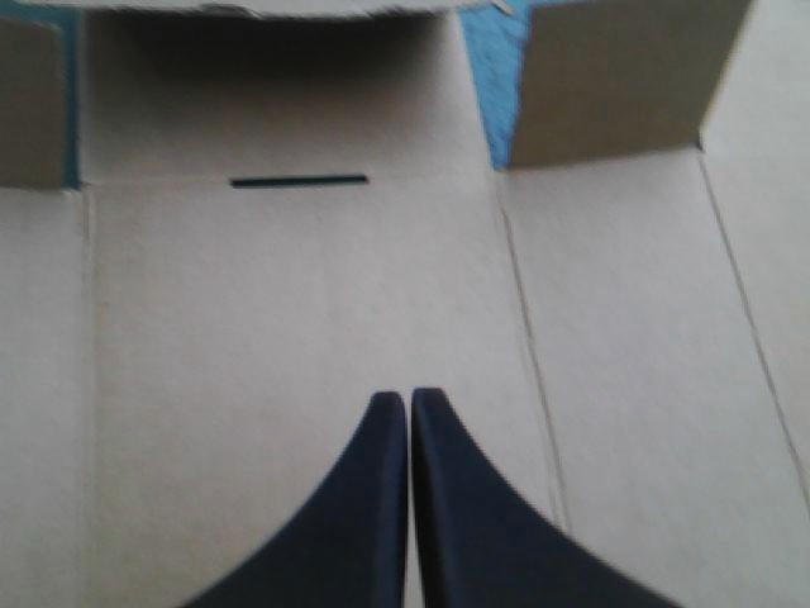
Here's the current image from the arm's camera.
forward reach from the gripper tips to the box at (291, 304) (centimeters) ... 14.0
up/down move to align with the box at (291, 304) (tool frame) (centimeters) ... down by 3.3
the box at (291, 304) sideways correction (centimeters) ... left by 4.6
